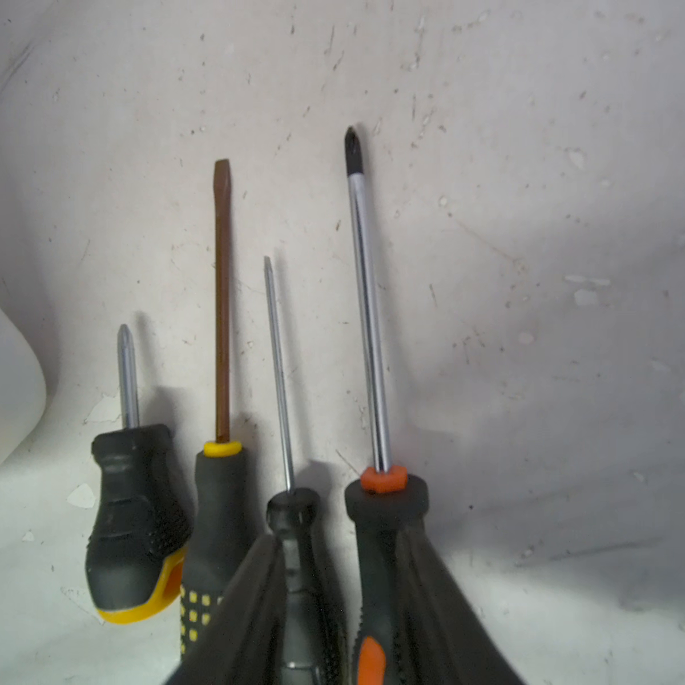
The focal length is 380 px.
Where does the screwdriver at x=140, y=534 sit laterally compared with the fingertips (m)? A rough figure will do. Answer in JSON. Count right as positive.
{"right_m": -0.07}
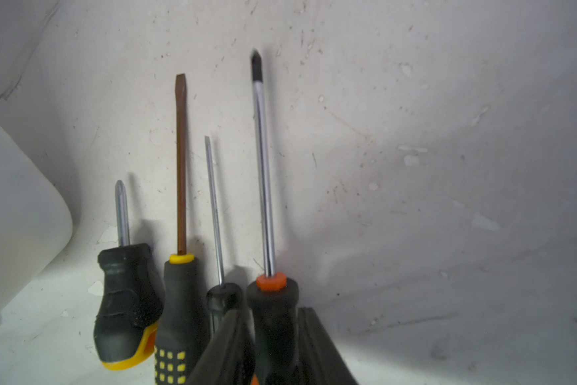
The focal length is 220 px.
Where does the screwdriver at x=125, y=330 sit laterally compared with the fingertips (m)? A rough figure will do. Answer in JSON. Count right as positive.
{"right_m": -0.08}
